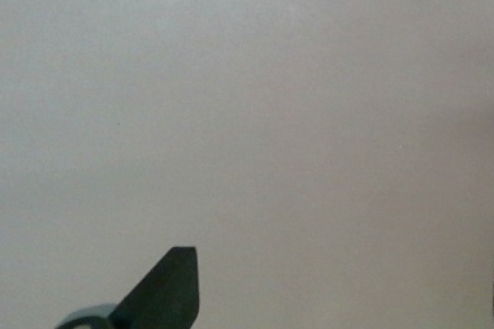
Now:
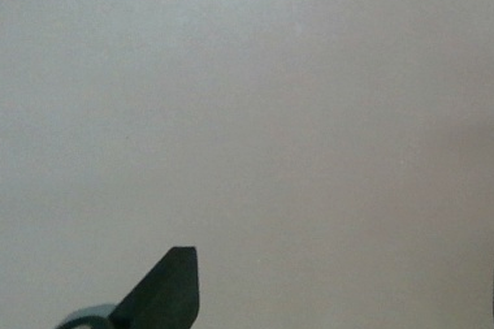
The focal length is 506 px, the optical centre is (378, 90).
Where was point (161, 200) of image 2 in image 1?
[155, 188]
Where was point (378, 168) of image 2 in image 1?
[377, 153]
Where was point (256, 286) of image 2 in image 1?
[253, 275]
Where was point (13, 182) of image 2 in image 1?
[3, 171]
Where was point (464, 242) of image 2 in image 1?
[466, 228]
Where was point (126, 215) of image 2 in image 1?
[119, 203]
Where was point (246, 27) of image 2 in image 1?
[238, 9]
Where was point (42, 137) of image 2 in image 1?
[31, 124]
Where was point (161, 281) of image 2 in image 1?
on the gripper
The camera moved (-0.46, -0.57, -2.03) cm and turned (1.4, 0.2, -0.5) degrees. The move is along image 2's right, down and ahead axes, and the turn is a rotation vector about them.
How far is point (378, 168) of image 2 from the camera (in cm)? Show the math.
Match in image 1: (377, 153)
Lens distortion: small
With the camera's turn undone = (377, 153) rotated by (-1.4, -0.2, 0.5) degrees = (375, 166)
Shift in x = 375 - 378 = -3 px, too small to triangulate
Depth ≈ 63.6 cm
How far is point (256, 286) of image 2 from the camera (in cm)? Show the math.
Match in image 1: (253, 275)
Lens distortion: small
With the camera's turn undone = (253, 275) rotated by (-1.4, -0.2, 0.5) degrees = (248, 288)
Shift in x = 248 - 256 = -8 px, too small to triangulate
Depth ≈ 66.6 cm
